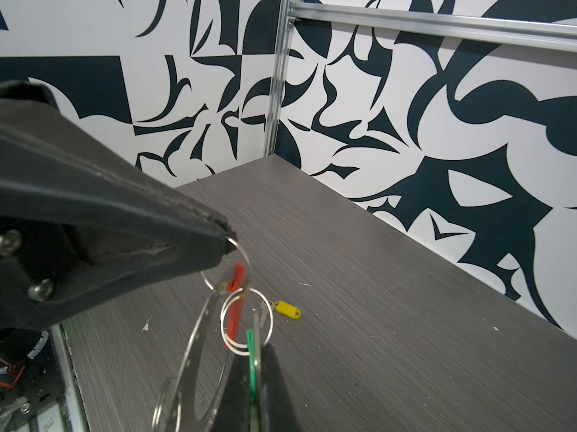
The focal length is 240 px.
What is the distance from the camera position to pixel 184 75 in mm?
591

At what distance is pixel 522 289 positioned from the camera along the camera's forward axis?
0.593 m

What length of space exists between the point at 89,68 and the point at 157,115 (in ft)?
0.530

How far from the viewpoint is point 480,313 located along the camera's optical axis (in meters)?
0.537

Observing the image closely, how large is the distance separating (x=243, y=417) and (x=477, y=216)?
2.251 feet

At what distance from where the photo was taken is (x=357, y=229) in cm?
66.5

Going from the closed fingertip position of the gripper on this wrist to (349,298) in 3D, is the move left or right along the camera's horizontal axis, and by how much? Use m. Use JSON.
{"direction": "right", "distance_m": 0.129}

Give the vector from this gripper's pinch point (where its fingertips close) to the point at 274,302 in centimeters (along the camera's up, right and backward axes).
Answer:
(-9.8, -1.4, -35.2)

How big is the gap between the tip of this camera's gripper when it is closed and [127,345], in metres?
0.359

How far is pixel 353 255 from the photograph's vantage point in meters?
0.585

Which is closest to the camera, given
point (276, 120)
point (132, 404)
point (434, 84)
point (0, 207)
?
point (0, 207)

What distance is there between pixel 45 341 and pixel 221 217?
42.3 centimetres

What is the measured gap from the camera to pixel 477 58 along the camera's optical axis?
0.517 m

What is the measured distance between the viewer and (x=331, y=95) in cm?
72.8

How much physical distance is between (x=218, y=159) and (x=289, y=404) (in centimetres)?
81.3

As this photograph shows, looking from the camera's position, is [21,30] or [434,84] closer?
[21,30]

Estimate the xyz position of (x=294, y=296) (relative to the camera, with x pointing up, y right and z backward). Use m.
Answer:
(-0.144, 0.008, -0.466)

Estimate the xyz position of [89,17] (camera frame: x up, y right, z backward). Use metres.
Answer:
(0.351, -0.372, -0.408)

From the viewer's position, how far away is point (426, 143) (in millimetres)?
618

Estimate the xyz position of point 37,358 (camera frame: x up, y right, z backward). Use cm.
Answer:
(-18.5, -34.6, -28.6)

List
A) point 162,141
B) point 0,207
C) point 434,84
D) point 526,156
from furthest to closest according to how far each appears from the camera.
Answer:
1. point 162,141
2. point 434,84
3. point 526,156
4. point 0,207

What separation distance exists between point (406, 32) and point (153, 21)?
1.791ft

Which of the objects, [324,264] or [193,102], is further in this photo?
[193,102]

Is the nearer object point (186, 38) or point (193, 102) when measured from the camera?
point (186, 38)

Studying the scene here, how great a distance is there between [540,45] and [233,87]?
2.064ft

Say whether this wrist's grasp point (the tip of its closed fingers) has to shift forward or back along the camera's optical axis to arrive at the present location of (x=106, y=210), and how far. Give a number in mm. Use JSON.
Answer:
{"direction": "back", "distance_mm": 29}

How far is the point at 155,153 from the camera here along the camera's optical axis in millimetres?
629
